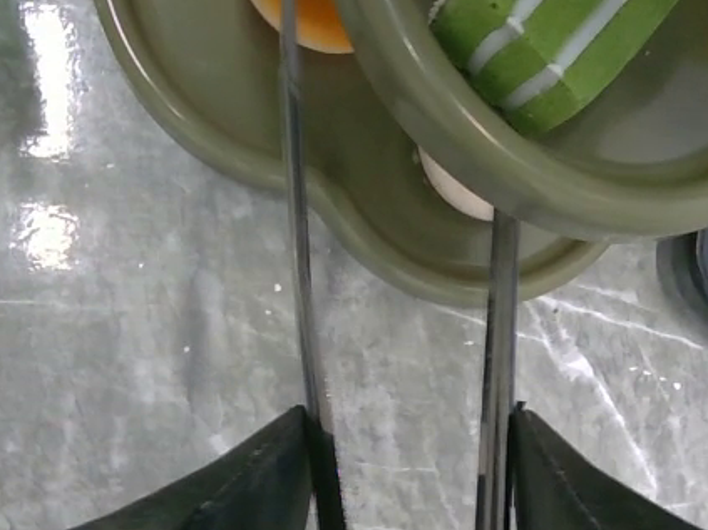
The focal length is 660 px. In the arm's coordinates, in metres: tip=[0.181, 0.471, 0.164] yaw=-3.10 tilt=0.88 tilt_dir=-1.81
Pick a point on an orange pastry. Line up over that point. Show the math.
Orange pastry: pixel (318, 25)
Spot straight below the gripper: (321, 375)
Error right in the image: about -0.006 m
Error up in the image: about 0.129 m
Image right, in the arm's axes = (cos(yaw), sin(yaw)) = (cos(-3.10), sin(-3.10)) = (-0.999, -0.042)
Image up, in the arm's axes = (-sin(yaw), cos(yaw)) = (0.042, -0.999)
Move = error right * image right + error up * image up = -0.006 * (-0.999, -0.042) + 0.129 * (0.042, -0.999) = (0.011, -0.129) m
New position = tip + move = (0.181, 0.471) + (0.011, -0.129) = (0.192, 0.342) m
Length of the move = sqrt(0.011^2 + (-0.129)^2) = 0.129 m
Already lined up (within 0.02 m)? 0.129 >= 0.02, so no
